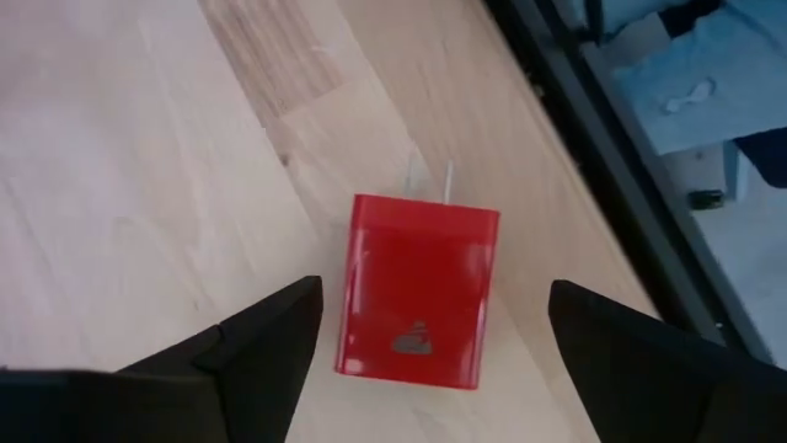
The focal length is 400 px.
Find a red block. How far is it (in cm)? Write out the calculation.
Location: (416, 292)
Edge pixels: (407, 382), (427, 202)
Size in pixels = √((427 - 407)² + (382 - 202)²) = 181 px
Real size ≈ 5.4 cm
Distance = focal length × real size / size in pixels = 400 × 5.4 / 181 = 11.9 cm
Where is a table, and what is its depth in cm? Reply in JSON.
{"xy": [134, 185], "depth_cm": 14.9}
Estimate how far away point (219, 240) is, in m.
0.148
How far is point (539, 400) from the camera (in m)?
0.147
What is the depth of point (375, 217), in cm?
12.1
